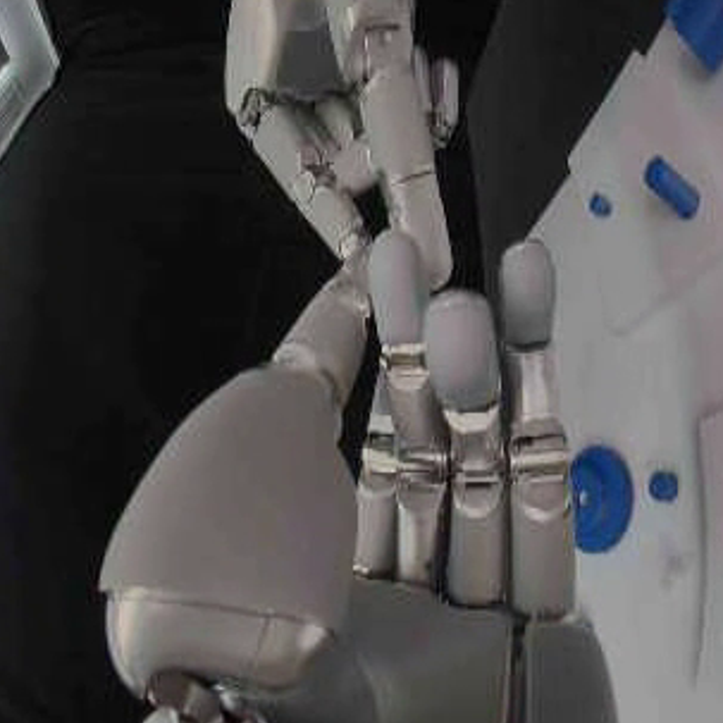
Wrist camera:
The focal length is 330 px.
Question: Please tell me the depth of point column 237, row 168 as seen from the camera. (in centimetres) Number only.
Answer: 79.8

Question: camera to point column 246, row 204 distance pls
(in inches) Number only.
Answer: 30.1

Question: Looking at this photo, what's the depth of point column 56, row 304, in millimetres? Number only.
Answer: 604

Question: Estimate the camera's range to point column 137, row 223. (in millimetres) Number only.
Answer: 705

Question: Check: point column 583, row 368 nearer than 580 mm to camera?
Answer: Yes.

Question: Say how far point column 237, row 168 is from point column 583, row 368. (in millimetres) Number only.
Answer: 873

